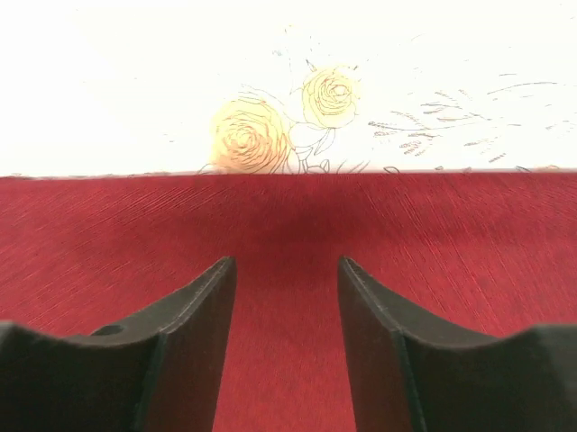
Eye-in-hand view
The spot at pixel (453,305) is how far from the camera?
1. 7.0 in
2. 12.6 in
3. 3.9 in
1. 7.0 in

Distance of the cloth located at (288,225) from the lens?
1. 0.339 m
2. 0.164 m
2. 0.164 m

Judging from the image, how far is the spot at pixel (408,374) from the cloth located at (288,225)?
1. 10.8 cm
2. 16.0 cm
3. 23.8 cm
1. 10.8 cm

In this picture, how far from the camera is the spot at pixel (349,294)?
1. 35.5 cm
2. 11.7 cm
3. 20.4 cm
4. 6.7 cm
2. 11.7 cm

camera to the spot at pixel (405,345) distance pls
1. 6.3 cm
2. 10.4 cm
1. 6.3 cm

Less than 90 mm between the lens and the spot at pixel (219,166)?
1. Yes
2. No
2. No

